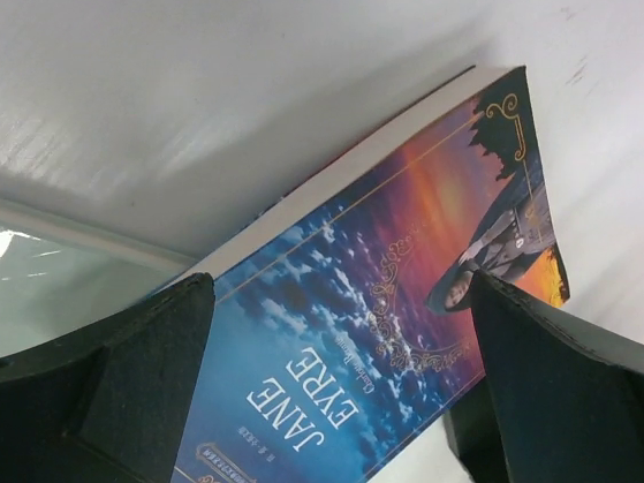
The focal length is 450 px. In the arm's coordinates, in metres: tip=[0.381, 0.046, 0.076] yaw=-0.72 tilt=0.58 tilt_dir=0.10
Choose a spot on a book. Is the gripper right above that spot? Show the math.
Book: pixel (342, 348)
Going straight down, the gripper lands at: (318, 257)
Error right in the picture ≈ 0.008 m
Error up in the picture ≈ -0.044 m
Picture right, in the arm's axes = (cos(yaw), sin(yaw)) = (cos(-0.72), sin(-0.72)) = (0.752, -0.659)
Picture up, in the arm's axes = (-sin(yaw), cos(yaw)) = (0.659, 0.752)
Move = error right × picture right + error up × picture up = 0.008 × (0.752, -0.659) + (-0.044) × (0.659, 0.752) = (-0.023, -0.038) m
Goal = tip + move = (0.381, 0.046) + (-0.023, -0.038) = (0.358, 0.008) m
Length of the move = √((-0.023)² + (-0.038)²) = 0.044 m
Lined up (within 0.02 m)? 0.044 ≥ 0.02, so no
